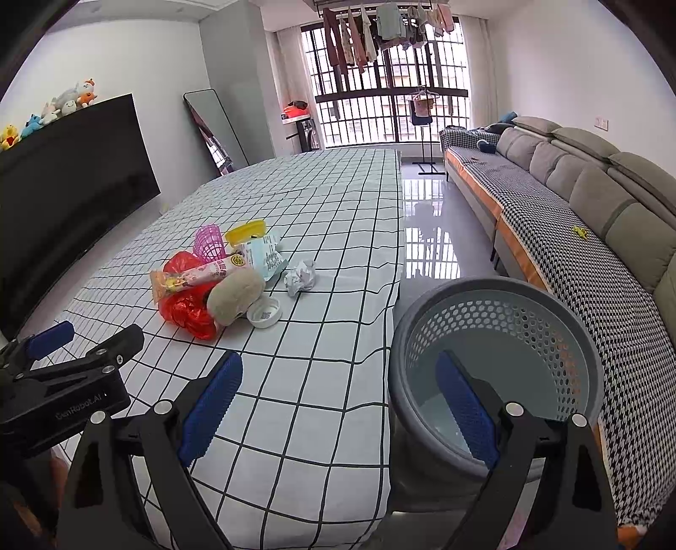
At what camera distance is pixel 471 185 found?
5.031 ft

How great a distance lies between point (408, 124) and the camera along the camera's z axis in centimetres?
325.5

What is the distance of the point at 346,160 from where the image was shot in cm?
83.0

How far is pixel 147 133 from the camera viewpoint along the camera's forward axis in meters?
1.22

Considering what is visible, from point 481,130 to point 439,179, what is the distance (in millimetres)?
826

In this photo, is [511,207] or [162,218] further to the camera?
[511,207]

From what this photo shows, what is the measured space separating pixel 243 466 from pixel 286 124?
3184mm

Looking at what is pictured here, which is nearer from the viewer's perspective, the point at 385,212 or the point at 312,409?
the point at 312,409

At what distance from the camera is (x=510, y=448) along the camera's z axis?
0.168ft

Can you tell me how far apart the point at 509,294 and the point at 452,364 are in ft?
0.94

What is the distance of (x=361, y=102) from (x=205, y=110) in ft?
7.87

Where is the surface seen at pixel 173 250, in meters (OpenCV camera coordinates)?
(-0.376, -0.086, 0.497)

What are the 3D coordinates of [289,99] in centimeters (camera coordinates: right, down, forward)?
(-72.2, -270.6, 295.0)

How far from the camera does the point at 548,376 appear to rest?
0.881 feet

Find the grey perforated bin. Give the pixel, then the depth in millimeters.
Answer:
(499, 321), 338 millimeters

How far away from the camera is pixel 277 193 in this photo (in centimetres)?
64.0

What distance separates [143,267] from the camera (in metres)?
0.47

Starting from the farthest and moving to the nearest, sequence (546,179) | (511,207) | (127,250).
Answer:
(546,179)
(511,207)
(127,250)
